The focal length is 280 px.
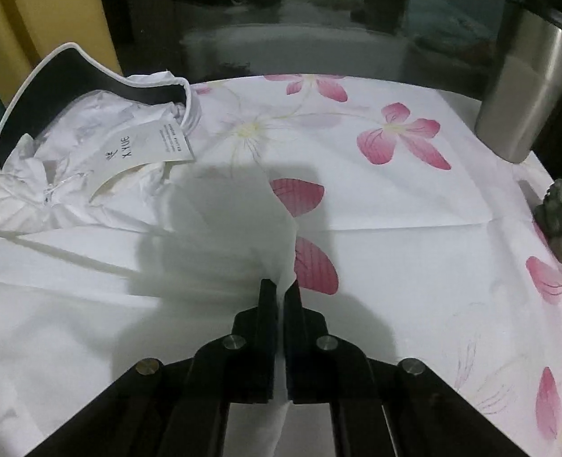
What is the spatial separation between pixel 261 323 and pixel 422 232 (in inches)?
4.49

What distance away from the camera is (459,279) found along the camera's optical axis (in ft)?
0.43

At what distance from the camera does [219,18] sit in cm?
34.8

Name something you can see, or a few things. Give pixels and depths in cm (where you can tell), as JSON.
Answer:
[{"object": "paper tag", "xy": [147, 141], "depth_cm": 17.9}, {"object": "worktop", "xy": [415, 199], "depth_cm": 16.7}, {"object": "flowered cloth", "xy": [393, 132], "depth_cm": 21.4}, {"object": "steel tumbler", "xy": [523, 101]}]

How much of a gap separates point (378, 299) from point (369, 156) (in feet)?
0.36

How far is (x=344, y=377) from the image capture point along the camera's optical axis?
67 millimetres

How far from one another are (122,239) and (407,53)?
23.87 inches

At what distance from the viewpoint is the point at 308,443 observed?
0.09m

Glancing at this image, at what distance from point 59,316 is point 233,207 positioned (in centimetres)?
12.5

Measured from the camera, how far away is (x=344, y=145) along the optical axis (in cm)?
20.2

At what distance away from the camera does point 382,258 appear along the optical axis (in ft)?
0.47

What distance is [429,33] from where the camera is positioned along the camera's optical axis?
16.51 inches

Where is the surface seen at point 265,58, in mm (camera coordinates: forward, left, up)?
(415, 27, 295)

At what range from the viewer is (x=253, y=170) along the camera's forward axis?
186 millimetres

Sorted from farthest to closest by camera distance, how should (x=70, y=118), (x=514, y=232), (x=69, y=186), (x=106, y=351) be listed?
(x=70, y=118) > (x=69, y=186) > (x=514, y=232) > (x=106, y=351)

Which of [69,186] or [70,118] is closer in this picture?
[69,186]

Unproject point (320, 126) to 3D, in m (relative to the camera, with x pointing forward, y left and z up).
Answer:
(0.219, -0.033, 0.085)

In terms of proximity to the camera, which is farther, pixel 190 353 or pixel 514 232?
pixel 514 232
